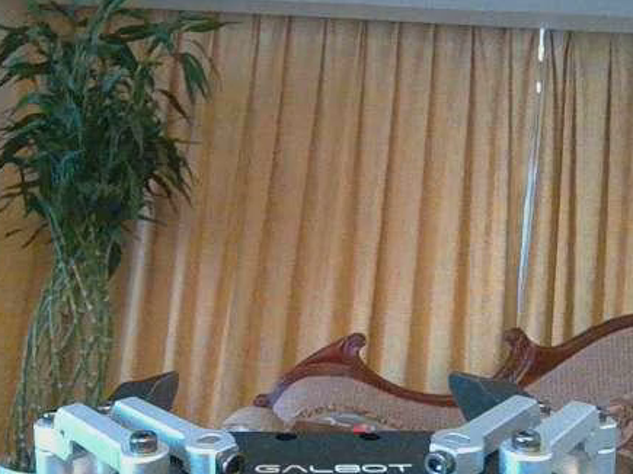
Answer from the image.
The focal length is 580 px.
**Question:** Estimate the camera's range to the spot at 498,256. In feet, please.
**Answer:** 8.4

**Question:** Camera distance of the spot at 204,66? In feet, please.
**Answer:** 9.0

**Question:** Tell me the distance from the camera to the spot at 517,71. In feet, please.
**Answer:** 8.7

**Question:** Camera-to-spot at 274,316 range? In feet, please.
**Answer:** 8.5

**Question:** Along the viewing direction, how far away is the spot at 367,276? In feet, please.
**Answer:** 8.5

**Question:** Less than 6 ft between the lens and the spot at 47,268? Answer yes or no.
**Answer:** no

**Question:** From the camera, how far is the spot at 425,19? In feet, please.
**Answer:** 8.7

